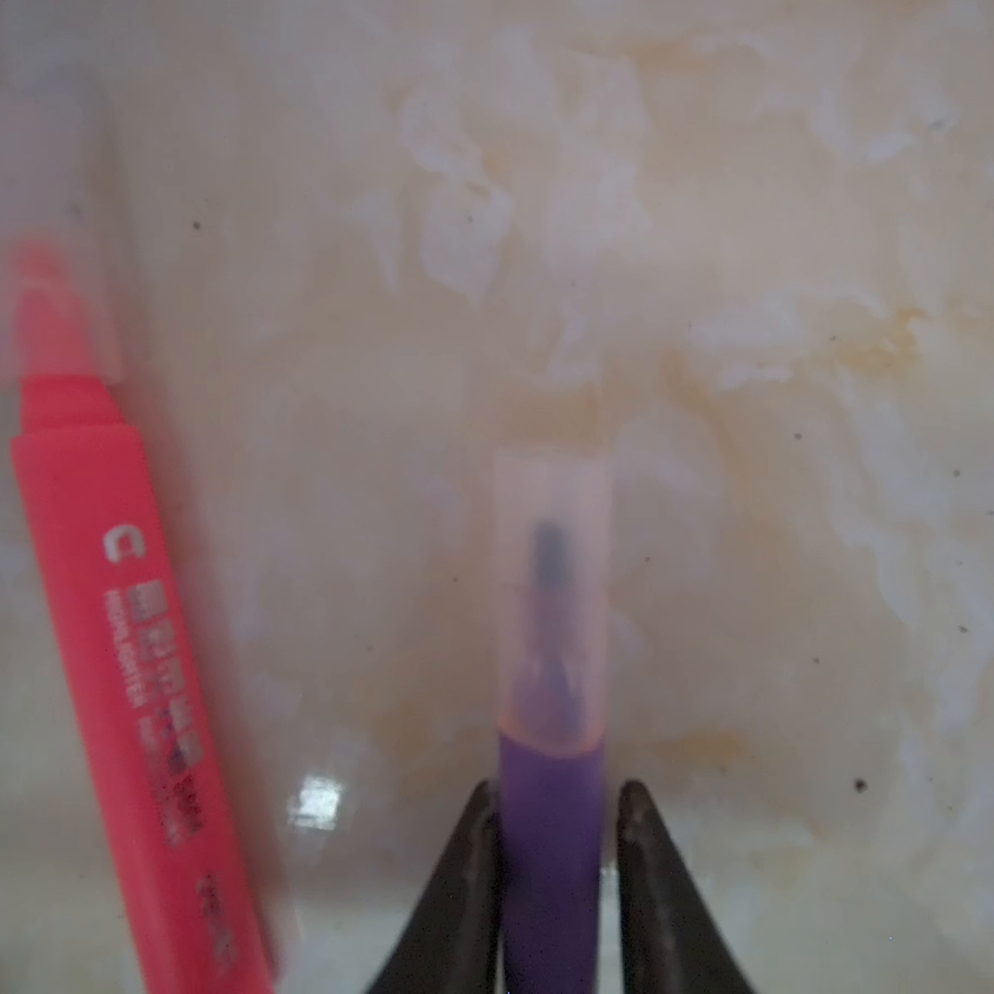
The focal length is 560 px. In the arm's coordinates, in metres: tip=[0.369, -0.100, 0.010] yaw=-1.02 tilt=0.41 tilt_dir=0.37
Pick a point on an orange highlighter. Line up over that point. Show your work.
Orange highlighter: pixel (17, 142)
Going straight down, the gripper lands at: (552, 818)
Offset right in the picture: about -0.080 m
Offset up in the picture: about 0.102 m
Picture right, in the arm's axes = (cos(yaw), sin(yaw)) = (cos(-1.02), sin(-1.02)) = (0.523, -0.852)
Picture up, in the arm's axes = (-sin(yaw), cos(yaw)) = (0.852, 0.523)
Move = offset right * picture right + offset up * picture up = -0.080 * (0.523, -0.852) + 0.102 * (0.852, 0.523) = (0.045, 0.122) m
New position = tip + move = (0.369, -0.100) + (0.045, 0.122) = (0.414, 0.022) m
Length of the move = sqrt(0.045^2 + 0.122^2) = 0.130 m
Already lined up (within 0.02 m)? 0.130 >= 0.02, so no
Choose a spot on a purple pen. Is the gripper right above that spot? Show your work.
Purple pen: pixel (537, 602)
Going straight down, the gripper lands at: (552, 818)
Offset right in the picture: about -0.002 m
Offset up in the picture: about 0.034 m
Picture right, in the arm's axes = (cos(yaw), sin(yaw)) = (cos(-1.02), sin(-1.02)) = (0.523, -0.852)
Picture up, in the arm's axes = (-sin(yaw), cos(yaw)) = (0.852, 0.523)
Move = offset right * picture right + offset up * picture up = -0.002 * (0.523, -0.852) + 0.034 * (0.852, 0.523) = (0.028, 0.019) m
New position = tip + move = (0.369, -0.100) + (0.028, 0.019) = (0.397, -0.081) m
Length of the move = sqrt(0.028^2 + 0.019^2) = 0.034 m
Lined up (within 0.02 m)? 0.034 >= 0.02, so no
